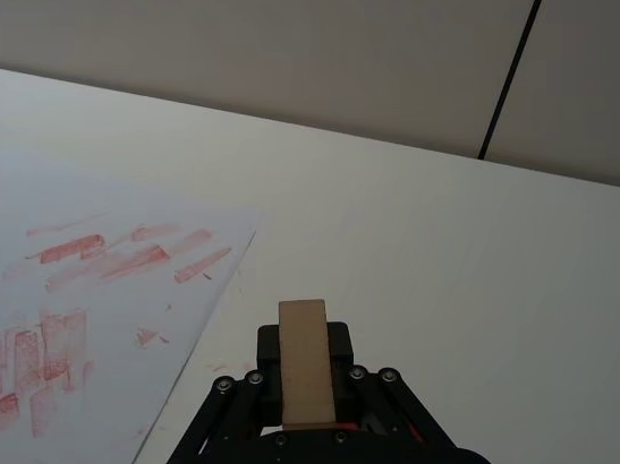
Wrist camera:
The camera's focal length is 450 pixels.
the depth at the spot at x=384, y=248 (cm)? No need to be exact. 31 cm
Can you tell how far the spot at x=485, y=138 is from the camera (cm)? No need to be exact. 39 cm
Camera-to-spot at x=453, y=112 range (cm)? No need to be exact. 38 cm
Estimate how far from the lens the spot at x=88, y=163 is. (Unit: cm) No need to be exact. 35 cm
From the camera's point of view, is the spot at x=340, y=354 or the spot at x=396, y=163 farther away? the spot at x=396, y=163
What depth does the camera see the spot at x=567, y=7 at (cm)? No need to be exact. 31 cm
